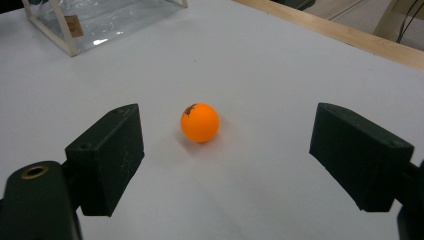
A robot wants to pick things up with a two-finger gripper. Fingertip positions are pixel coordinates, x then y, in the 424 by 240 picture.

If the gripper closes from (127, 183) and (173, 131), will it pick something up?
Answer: No

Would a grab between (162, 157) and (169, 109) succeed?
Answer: No

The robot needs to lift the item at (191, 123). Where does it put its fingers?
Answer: [[175, 126], [227, 126]]

